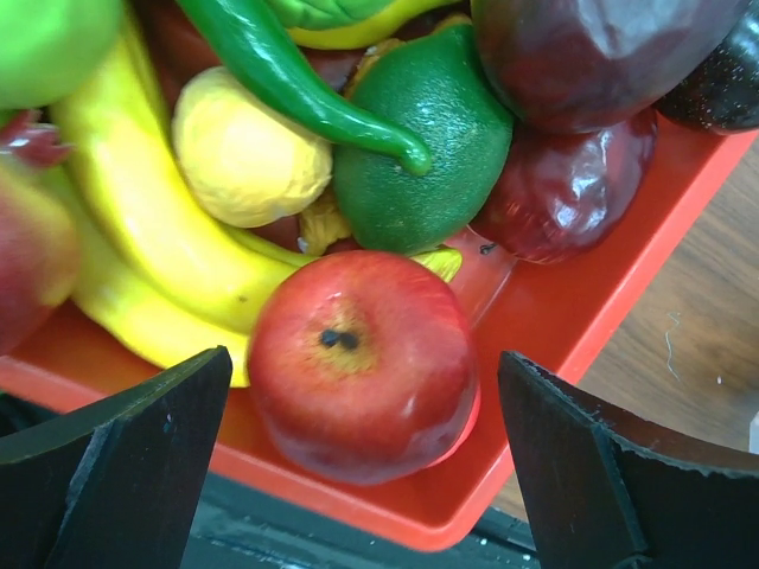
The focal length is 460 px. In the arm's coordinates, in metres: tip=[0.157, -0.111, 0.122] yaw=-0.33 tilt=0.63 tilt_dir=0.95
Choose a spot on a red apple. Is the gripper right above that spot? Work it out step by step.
Red apple: at (364, 390)
Where the gripper would land: (361, 364)
Error right in the image ≈ -0.002 m
Error up in the image ≈ -0.002 m
Image right, in the arm's axes = (cos(yaw), sin(yaw)) = (cos(-0.33), sin(-0.33)) = (0.946, -0.324)
Image up, in the arm's axes = (-sin(yaw), cos(yaw)) = (0.324, 0.946)
Move = error right × image right + error up × image up = -0.002 × (0.946, -0.324) + (-0.002) × (0.324, 0.946) = (-0.003, -0.001) m
Goal = tip + move = (0.157, -0.111) + (-0.003, -0.001) = (0.154, -0.112) m
Distance to move = √((-0.003)² + (-0.001)²) = 0.003 m
Lined up (within 0.02 m)? 0.003 < 0.02, so yes
